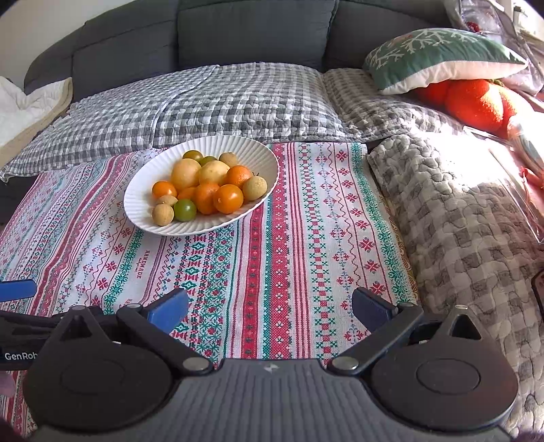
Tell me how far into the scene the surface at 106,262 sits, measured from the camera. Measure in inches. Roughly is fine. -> 11 inches
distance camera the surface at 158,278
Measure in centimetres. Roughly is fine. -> 26 centimetres
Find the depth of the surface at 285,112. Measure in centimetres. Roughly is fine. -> 42 centimetres
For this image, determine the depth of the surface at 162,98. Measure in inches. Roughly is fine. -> 19 inches
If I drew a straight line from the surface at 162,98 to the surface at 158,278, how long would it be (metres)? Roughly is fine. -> 0.43 metres
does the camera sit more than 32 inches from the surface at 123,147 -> no
